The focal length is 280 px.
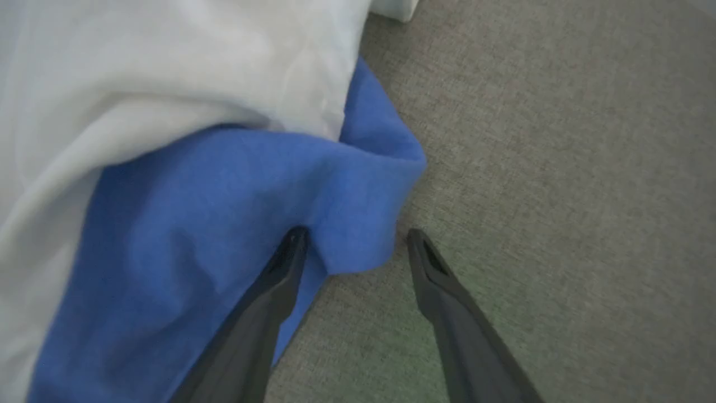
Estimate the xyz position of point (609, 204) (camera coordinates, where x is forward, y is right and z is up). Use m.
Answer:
(0.114, 0.108, -0.002)

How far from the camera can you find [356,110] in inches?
3.74

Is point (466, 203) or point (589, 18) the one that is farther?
point (589, 18)

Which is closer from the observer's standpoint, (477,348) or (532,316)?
(477,348)

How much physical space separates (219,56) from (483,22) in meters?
0.116

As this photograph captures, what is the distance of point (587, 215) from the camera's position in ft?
0.369

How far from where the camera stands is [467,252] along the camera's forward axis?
107 mm

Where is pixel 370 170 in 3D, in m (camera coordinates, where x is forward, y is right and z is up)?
(0.079, 0.004, 0.008)

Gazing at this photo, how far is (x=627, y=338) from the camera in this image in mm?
107

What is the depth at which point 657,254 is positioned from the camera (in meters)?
0.113

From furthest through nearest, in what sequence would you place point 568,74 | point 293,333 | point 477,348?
point 568,74
point 293,333
point 477,348

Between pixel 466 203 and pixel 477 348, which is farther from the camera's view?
pixel 466 203

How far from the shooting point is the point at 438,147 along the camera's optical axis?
0.366 feet

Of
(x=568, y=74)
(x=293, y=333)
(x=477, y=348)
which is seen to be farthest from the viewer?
(x=568, y=74)

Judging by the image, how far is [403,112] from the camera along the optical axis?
0.369 ft

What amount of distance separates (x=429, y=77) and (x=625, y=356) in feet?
0.460

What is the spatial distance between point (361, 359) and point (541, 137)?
115 mm

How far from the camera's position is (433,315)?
3.21 inches

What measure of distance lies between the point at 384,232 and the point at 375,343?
0.046m

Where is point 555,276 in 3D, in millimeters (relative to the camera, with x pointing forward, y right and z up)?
(108, 79, -30)

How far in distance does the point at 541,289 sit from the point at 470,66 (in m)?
0.096

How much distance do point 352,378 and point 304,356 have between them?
0.019m

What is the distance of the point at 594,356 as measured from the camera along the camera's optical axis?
106 mm
